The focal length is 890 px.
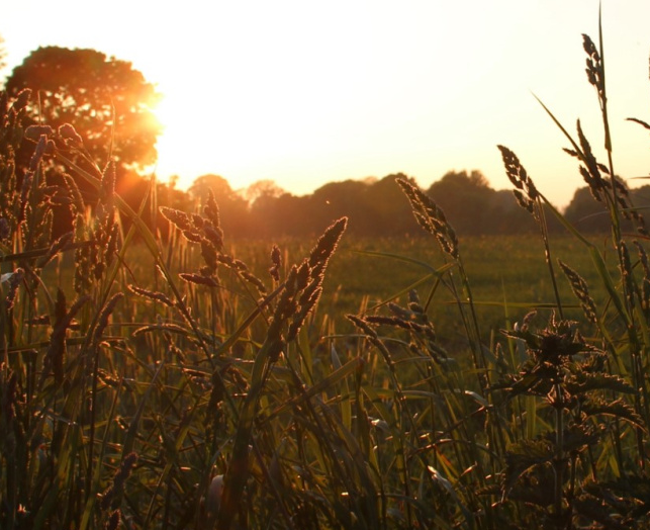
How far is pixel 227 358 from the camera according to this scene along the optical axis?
1.47 metres

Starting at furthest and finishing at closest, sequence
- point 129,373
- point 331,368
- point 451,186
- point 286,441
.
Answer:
point 451,186 → point 129,373 → point 331,368 → point 286,441

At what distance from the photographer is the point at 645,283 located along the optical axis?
2.07 m

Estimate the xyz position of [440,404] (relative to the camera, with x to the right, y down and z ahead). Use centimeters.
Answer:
(26, 32, 208)

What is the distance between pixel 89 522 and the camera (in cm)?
151

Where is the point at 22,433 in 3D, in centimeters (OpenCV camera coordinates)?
(-48, 27, 140)

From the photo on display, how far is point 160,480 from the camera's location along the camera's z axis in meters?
1.53

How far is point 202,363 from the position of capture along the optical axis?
180cm

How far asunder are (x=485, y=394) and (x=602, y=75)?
0.72 meters

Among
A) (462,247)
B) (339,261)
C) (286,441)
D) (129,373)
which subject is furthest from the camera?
(462,247)

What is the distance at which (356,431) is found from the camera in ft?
6.00

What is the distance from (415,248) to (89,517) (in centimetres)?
1447

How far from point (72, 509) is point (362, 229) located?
2699 centimetres

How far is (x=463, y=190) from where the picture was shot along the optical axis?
32.0 metres

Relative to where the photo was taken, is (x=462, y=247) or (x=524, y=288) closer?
(x=524, y=288)

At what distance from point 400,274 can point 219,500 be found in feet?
34.0

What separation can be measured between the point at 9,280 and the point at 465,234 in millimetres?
25348

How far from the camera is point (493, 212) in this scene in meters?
31.2

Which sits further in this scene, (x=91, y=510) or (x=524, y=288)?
(x=524, y=288)

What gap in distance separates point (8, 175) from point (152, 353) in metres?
1.45

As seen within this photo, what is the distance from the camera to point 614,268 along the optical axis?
8398 mm

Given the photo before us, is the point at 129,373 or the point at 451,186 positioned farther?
the point at 451,186

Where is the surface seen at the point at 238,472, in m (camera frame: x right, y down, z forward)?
(-0.13, 0.30, 1.29)
